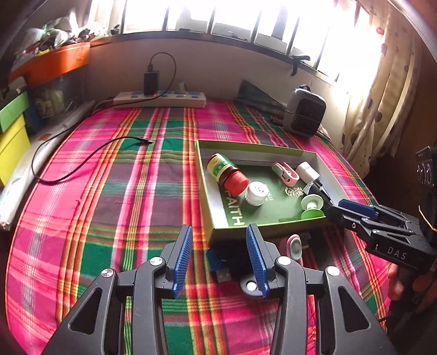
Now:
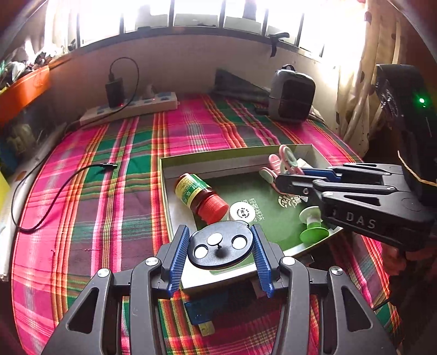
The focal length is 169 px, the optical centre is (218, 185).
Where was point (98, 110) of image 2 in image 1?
[132, 94]
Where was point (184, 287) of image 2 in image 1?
[215, 227]
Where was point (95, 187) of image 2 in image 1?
[130, 154]
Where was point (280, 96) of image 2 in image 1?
[294, 111]
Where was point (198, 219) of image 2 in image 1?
[223, 191]
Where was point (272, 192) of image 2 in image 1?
[280, 183]
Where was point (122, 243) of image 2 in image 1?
[154, 200]
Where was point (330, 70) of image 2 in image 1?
[342, 95]
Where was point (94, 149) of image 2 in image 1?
[128, 125]
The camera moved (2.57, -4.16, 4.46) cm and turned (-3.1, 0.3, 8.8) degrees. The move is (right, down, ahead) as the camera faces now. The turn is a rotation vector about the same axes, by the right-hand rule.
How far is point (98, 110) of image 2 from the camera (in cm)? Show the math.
In image 1: (132, 94)
Lens distortion: too large to triangulate
Estimated depth: about 31.4 cm
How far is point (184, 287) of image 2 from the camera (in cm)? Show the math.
In image 1: (215, 227)
Lens distortion: too large to triangulate
Estimated depth: about 9.9 cm
